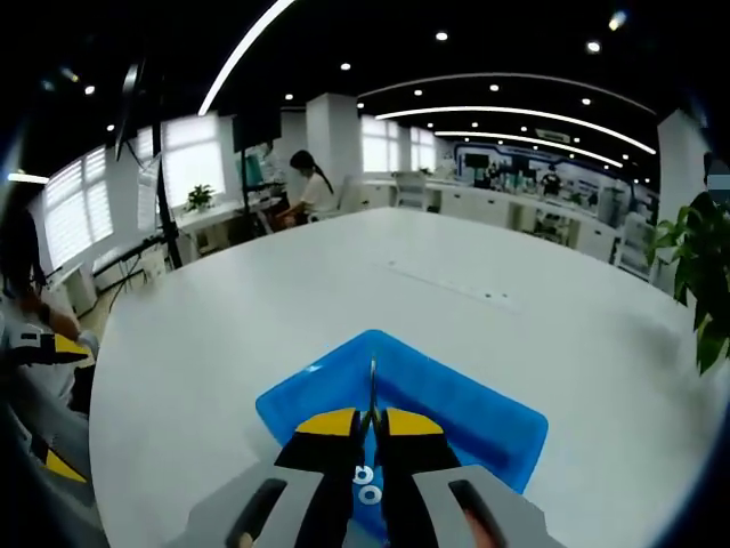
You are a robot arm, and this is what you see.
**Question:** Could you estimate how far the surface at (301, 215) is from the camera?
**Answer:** 2.04 meters

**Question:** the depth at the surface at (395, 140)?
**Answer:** 5.09 meters

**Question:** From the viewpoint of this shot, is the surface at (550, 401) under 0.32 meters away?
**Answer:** yes

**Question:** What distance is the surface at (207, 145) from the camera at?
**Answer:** 2.95 meters

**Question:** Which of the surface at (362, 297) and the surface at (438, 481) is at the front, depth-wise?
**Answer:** the surface at (438, 481)

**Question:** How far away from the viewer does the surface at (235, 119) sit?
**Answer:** 1.38 meters

